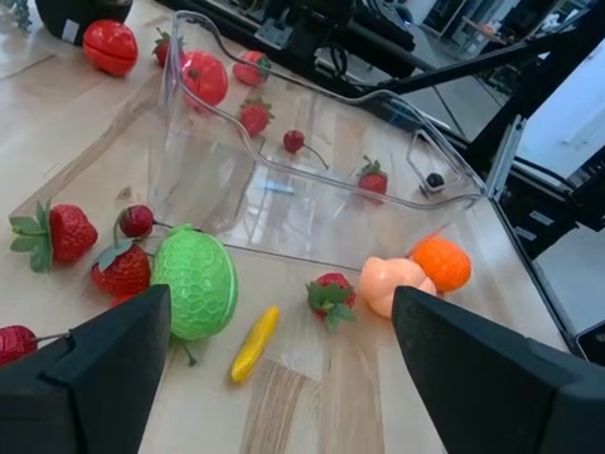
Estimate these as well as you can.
### What's the forward offset of the red tomato @ (110, 43) from the fingertips along the tool axis?
Options: 289 millimetres | 519 millimetres
289 millimetres

### The red tomato @ (110, 43) — how much sideways and how much up or down to line up?
Options: 130 millimetres left; 88 millimetres up | 130 millimetres right; 88 millimetres up | 130 millimetres right; 88 millimetres down | 130 millimetres left; 88 millimetres down
130 millimetres left; 88 millimetres up

### How far ahead of your fingertips is the yellow banana @ (264, 328), counting only the way the gripper faces?
Options: 162 millimetres | 281 millimetres | 93 millimetres
93 millimetres

### Find how much the yellow banana @ (264, 328) is above or below the end effector axis, per the wrist camera.
Options: 70 millimetres up | 70 millimetres down
70 millimetres down

### How far ahead of the fingertips is the lime green fruit @ (194, 266), measured along the gripper's pointing direction?
Options: 56 millimetres | 90 millimetres | 35 millimetres
90 millimetres

### Would you say the lime green fruit @ (194, 266) is left or right of the gripper?
Options: left | right
left

